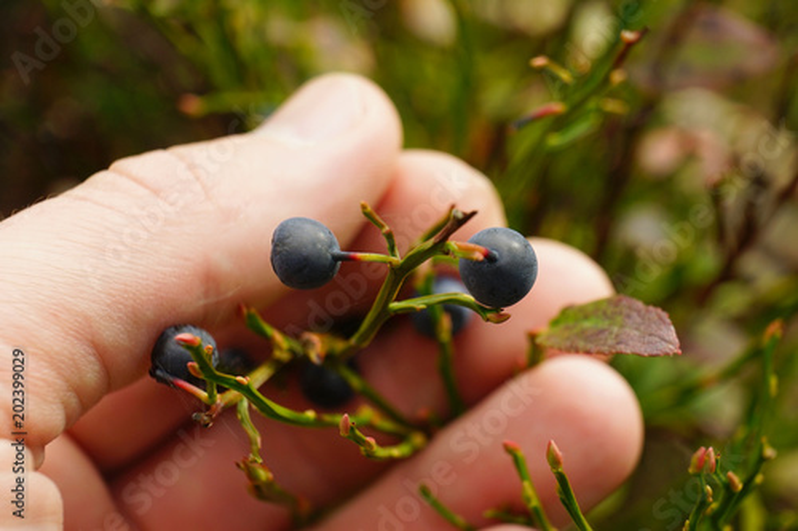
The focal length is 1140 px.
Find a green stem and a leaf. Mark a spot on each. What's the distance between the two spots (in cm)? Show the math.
Green stem: at (283, 410), depth: about 12.5 cm
Leaf: at (612, 329), depth: about 12.4 cm
Difference across the image: about 3.7 cm
Depth difference = 12.5 - 12.4 = 0.1 cm
Straight-line distance = sqrt(difference across the image^2 + depth difference^2) = sqrt(3.7^2 + 0.1^2) = 3.7 cm
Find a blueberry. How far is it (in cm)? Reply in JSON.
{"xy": [500, 268], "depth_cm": 11.1}
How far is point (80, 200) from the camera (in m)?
0.140
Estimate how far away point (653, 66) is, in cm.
16.9
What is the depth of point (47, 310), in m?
0.132
